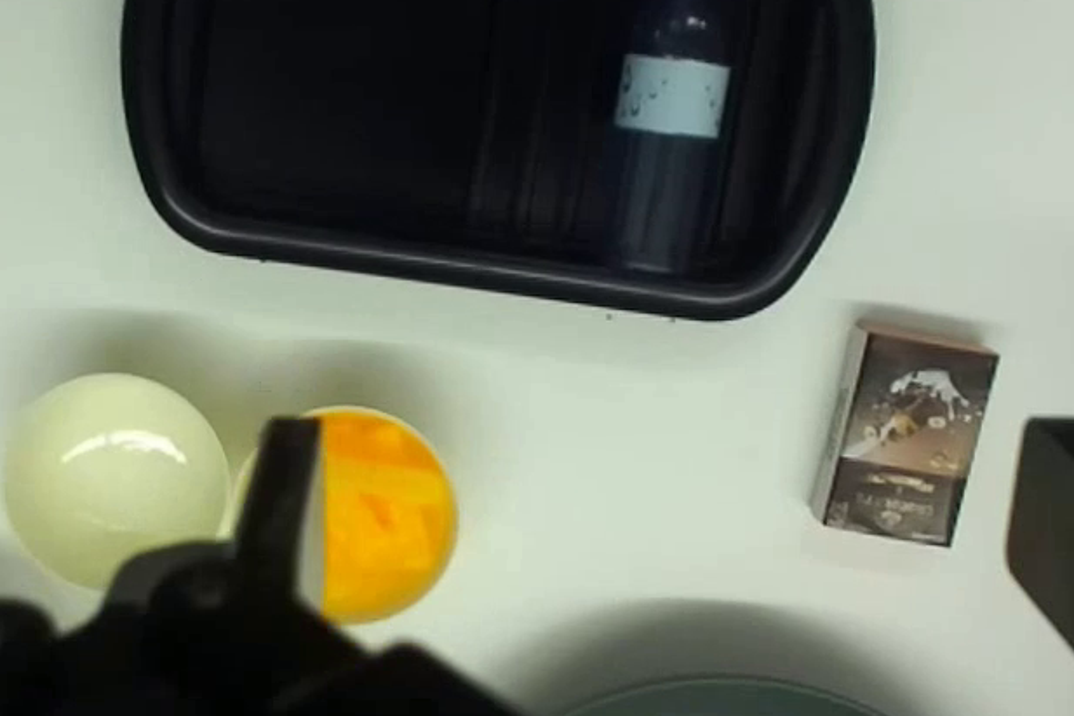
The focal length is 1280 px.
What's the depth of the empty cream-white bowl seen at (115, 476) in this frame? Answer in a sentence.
The estimated depth of the empty cream-white bowl seen at (115, 476) from the camera is 48.4 cm.
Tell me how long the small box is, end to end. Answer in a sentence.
Along its longest axis, the small box measures 7.8 cm.
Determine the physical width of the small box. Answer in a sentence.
A grasp on the small box requires a jaw opening of about 5.1 cm.
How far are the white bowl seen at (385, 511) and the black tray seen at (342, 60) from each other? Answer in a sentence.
The white bowl seen at (385, 511) and the black tray sit about 16.6 cm from each other.
